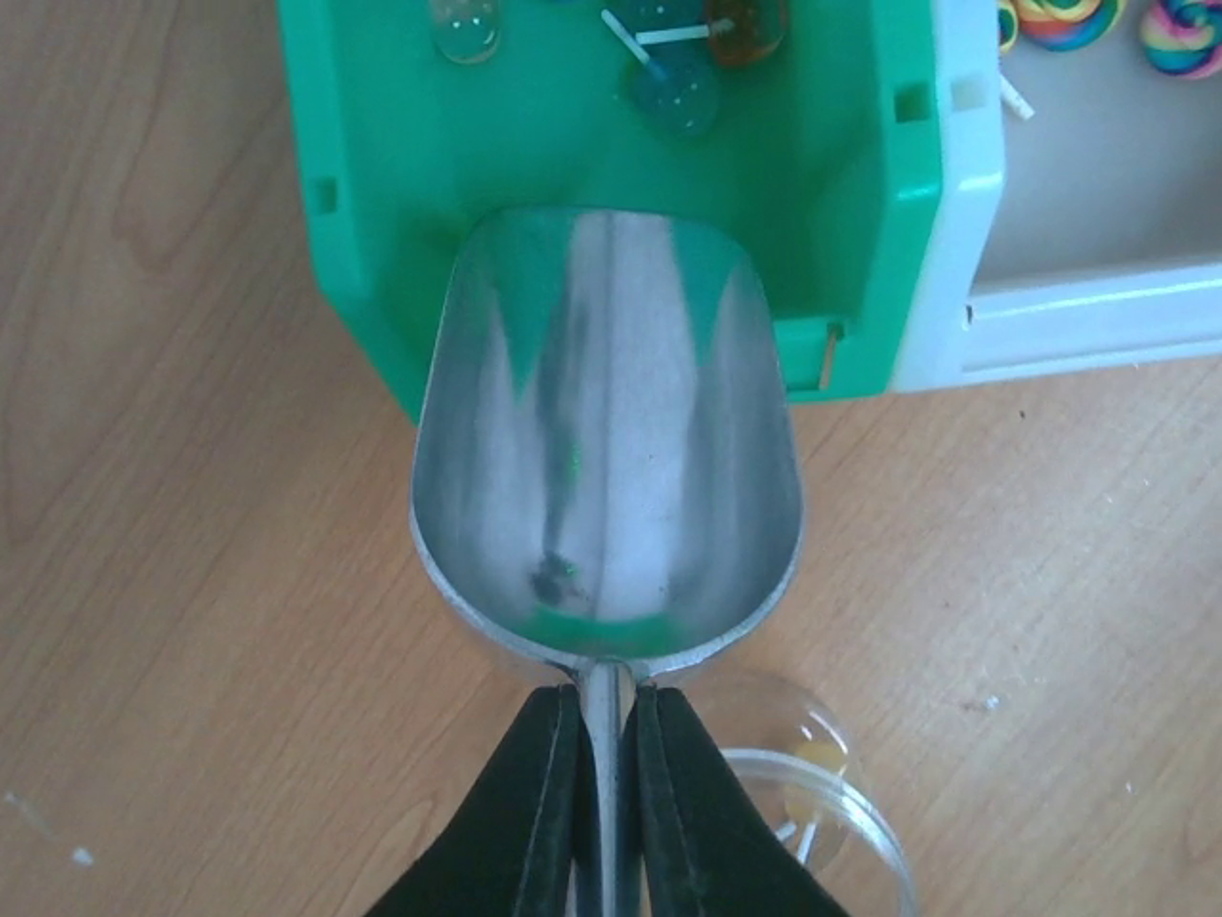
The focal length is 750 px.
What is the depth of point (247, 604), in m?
0.245
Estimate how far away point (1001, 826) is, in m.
0.233
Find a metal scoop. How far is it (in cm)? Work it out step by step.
Location: (608, 488)
Edges: (416, 539), (786, 585)
Span in pixels = √((786 − 416)² + (585 − 539)²) = 373 px
Real span ≈ 5.5 cm
Depth = focal length × real span ÷ span in pixels = 750 × 5.5 ÷ 373 = 11.1 cm
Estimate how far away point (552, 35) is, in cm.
20.9
